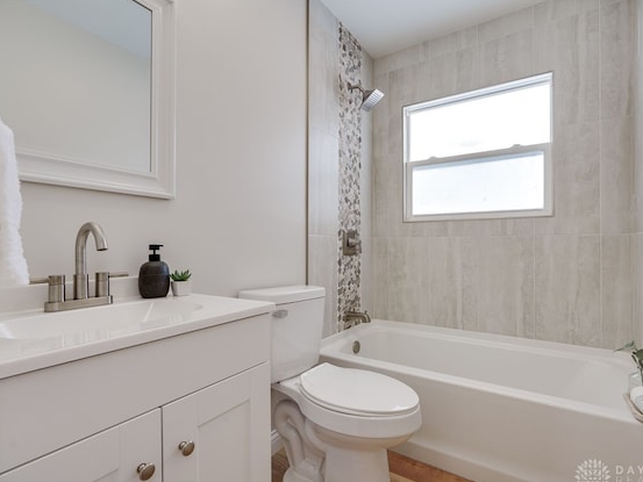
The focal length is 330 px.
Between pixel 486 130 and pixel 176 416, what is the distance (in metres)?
2.38

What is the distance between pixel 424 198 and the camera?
2.46 meters

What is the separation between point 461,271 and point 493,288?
0.23 metres

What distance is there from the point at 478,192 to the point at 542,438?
4.86ft

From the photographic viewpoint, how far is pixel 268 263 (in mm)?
1720

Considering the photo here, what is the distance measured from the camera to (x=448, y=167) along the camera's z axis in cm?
238

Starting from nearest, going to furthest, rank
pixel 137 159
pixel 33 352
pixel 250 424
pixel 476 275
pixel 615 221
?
1. pixel 33 352
2. pixel 250 424
3. pixel 137 159
4. pixel 615 221
5. pixel 476 275

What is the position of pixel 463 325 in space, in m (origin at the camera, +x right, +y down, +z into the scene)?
(0.97, 0.58, 2.23)

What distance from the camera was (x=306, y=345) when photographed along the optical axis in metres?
1.59

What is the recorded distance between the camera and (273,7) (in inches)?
69.9

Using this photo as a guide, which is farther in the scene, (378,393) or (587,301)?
(587,301)

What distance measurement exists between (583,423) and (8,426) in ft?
5.55

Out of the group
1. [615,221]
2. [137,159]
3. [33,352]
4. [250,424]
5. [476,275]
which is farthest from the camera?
[476,275]

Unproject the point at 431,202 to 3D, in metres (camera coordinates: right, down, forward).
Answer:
(0.82, -0.28, 2.43)

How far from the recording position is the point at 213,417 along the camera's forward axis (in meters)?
0.84

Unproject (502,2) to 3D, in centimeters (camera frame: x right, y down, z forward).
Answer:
(112, -146, 202)

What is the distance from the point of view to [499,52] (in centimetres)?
214

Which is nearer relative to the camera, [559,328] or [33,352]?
[33,352]

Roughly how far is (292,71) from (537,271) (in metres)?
1.88

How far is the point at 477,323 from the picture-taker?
7.13 ft

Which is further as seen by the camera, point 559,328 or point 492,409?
point 559,328

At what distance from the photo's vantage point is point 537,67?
202 cm

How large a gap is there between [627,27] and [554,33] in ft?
1.13
